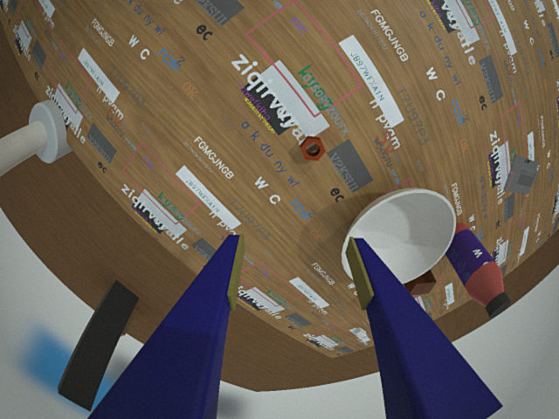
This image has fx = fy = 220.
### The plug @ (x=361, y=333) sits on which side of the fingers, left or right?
Right for the plug @ (x=361, y=333).

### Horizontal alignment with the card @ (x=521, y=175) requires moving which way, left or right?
Right for the card @ (x=521, y=175).

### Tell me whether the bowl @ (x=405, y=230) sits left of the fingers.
no

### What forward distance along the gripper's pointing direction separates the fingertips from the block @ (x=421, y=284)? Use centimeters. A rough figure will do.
8cm forward.

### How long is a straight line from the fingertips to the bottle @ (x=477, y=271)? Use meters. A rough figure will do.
Something like 0.23m.

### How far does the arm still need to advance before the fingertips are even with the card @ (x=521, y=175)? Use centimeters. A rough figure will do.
Approximately 10cm.

